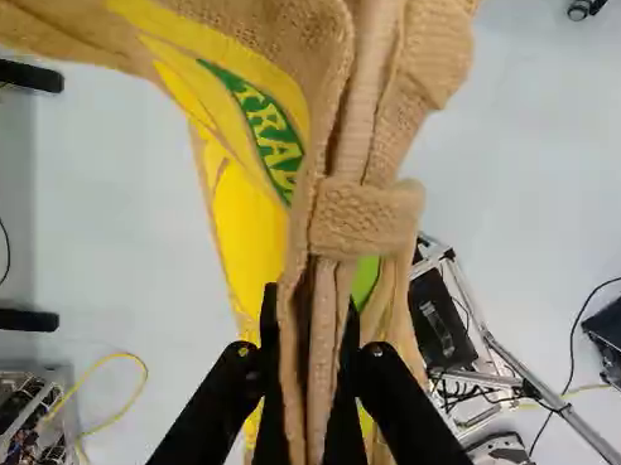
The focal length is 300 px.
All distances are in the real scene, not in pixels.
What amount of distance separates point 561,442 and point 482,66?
1.957 meters

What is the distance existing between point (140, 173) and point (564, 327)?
78.33 inches

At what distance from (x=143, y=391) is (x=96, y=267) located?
0.598 metres

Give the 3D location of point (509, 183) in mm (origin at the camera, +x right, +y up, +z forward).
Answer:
(796, 197, 1209)

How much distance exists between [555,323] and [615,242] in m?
0.448

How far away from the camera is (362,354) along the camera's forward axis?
0.428 feet

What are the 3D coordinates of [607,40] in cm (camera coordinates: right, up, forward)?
(110.5, 71.3, 107.2)

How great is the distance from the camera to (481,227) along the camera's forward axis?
4.131 feet

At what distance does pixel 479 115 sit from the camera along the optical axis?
111.4 cm

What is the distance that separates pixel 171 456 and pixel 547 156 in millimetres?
1518

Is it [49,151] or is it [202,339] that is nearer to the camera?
[49,151]

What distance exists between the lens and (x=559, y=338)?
1.490m

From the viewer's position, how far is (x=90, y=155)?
1012 mm

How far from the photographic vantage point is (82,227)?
1082 mm

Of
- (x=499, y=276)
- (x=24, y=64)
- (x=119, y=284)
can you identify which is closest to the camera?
(x=24, y=64)

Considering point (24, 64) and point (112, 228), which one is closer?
point (24, 64)

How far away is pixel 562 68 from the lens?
1.090m

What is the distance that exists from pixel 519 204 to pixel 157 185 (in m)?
1.420

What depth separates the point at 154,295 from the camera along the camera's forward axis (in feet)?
3.937

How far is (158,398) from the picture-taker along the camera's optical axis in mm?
1349

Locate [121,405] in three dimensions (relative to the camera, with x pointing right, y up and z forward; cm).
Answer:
(-83.2, -76.3, 133.7)

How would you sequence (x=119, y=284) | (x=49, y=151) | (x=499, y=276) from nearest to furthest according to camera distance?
(x=49, y=151)
(x=119, y=284)
(x=499, y=276)
